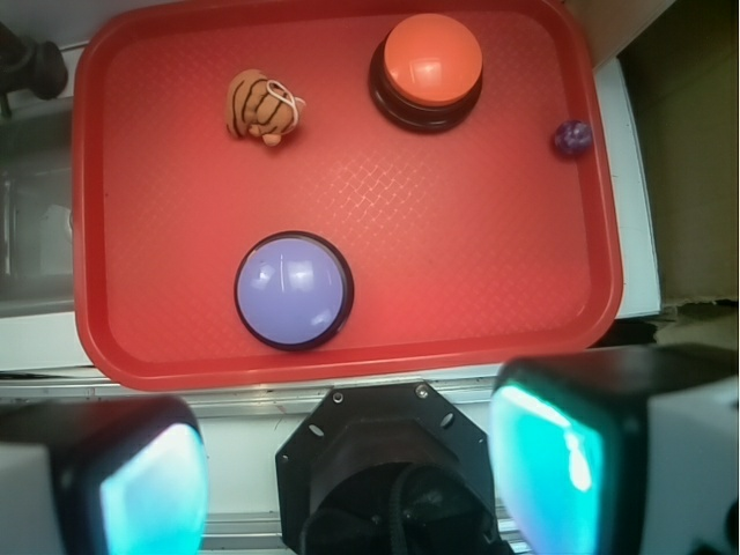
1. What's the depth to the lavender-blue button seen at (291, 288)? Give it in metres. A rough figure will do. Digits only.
0.25
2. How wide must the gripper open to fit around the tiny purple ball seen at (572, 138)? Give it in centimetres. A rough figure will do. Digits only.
3
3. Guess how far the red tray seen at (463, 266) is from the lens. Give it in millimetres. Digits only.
290
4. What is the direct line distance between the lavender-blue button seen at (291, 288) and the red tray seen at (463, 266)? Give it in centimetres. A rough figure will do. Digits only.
13
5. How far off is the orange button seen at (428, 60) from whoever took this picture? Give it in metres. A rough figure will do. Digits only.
0.26
